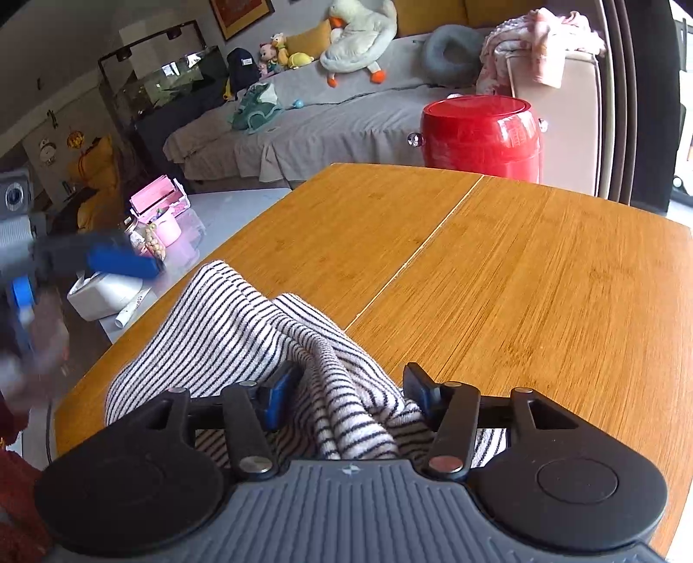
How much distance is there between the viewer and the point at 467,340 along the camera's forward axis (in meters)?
0.211

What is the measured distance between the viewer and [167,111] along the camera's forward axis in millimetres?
2038

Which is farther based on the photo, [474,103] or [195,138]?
[195,138]

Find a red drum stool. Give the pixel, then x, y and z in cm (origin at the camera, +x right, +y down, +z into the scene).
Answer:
(481, 134), at (23.6, -28.8, 49.9)

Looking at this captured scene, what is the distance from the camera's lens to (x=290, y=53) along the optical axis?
1774mm

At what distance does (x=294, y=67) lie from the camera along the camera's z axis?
68.46 inches

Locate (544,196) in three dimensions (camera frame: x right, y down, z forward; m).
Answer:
(0.215, -0.109, 0.302)

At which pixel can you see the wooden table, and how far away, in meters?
(519, 269), 0.241 meters

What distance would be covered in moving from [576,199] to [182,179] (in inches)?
103.71

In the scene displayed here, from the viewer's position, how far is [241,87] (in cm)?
209.2

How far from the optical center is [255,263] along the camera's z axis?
0.366 meters

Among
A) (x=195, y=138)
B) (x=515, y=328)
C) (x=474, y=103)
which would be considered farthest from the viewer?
(x=195, y=138)

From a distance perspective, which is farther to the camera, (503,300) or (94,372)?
(94,372)

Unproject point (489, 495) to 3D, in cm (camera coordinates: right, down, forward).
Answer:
(2.6, 3.7, 4.7)

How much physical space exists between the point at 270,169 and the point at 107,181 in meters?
1.644

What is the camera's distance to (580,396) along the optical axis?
0.498ft

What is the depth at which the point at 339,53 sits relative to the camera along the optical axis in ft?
4.583

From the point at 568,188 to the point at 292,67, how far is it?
1.883 m

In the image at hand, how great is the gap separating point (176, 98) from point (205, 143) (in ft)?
2.751

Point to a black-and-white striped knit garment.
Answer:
(243,328)
